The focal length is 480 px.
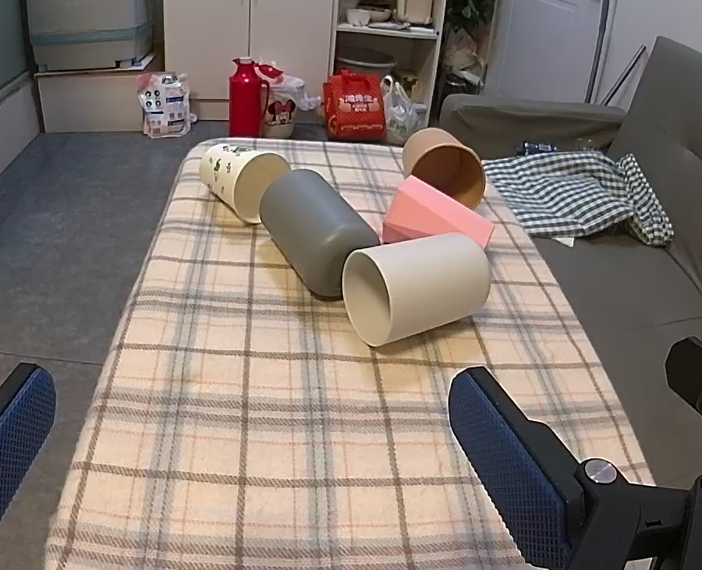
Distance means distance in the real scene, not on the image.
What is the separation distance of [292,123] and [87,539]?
5.849 feet

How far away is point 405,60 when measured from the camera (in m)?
2.085

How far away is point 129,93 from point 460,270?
1805 mm

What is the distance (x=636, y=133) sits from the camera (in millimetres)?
1076

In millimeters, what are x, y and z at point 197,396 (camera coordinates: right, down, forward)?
(-99, 76, 302)

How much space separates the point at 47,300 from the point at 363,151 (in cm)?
85.1

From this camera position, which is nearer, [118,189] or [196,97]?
[118,189]

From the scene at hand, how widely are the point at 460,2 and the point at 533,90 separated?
1.780 ft

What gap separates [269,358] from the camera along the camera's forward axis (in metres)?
0.340

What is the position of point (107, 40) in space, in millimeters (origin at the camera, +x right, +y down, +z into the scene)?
(-929, -960, 1526)

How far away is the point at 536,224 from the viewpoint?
3.072 ft

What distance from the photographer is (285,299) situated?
39.1cm

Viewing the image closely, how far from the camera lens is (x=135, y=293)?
1.197 feet

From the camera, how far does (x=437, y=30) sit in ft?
6.312

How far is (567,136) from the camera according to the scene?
3.853 ft

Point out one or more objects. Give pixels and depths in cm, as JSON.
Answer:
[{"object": "white cup", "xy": [412, 288], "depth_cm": 33.2}, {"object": "pink faceted cup", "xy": [435, 218], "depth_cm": 42.7}, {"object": "brown paper cup", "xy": [443, 165], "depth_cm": 53.2}, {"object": "plaid-covered table", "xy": [268, 479], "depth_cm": 26.6}, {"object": "grey cup", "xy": [314, 230], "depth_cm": 37.2}]

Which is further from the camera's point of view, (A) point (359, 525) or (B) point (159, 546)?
(A) point (359, 525)

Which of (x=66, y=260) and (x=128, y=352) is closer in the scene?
(x=128, y=352)
